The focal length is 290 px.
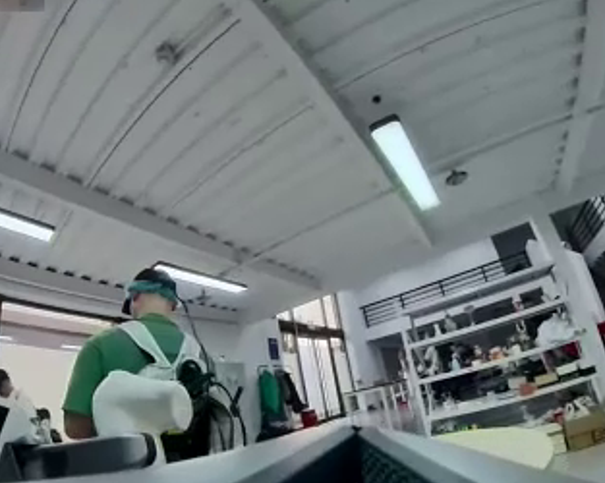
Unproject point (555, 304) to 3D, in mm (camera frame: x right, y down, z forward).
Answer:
(2497, 569, 2167)

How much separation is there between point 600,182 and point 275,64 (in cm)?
384.3

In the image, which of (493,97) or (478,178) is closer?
(493,97)

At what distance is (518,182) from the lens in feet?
9.026

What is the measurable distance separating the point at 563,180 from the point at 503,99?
168.2cm

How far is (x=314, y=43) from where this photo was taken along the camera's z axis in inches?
60.26

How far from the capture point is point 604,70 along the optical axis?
1220 mm

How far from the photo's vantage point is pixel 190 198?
2543 millimetres

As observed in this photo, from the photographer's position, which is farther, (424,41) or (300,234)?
(300,234)

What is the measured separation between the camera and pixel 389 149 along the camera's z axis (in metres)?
1.812

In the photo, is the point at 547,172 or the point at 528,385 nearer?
the point at 528,385

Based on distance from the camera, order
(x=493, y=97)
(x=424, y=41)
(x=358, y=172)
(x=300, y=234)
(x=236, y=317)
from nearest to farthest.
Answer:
(x=424, y=41), (x=493, y=97), (x=358, y=172), (x=300, y=234), (x=236, y=317)

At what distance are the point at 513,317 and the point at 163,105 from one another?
341.6cm

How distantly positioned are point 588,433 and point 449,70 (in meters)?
3.095

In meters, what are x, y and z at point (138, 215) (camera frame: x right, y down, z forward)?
(-1.441, -0.250, 2.505)

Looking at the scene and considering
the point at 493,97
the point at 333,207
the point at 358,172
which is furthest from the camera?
the point at 333,207

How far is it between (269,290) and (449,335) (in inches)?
112.54

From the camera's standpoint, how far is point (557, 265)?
2.418m

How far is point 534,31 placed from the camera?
1.324 meters

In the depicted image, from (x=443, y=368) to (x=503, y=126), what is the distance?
260.4cm

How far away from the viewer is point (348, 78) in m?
1.738

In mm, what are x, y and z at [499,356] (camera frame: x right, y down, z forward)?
(1975, 1147, 2357)

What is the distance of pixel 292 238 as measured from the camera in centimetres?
331.7
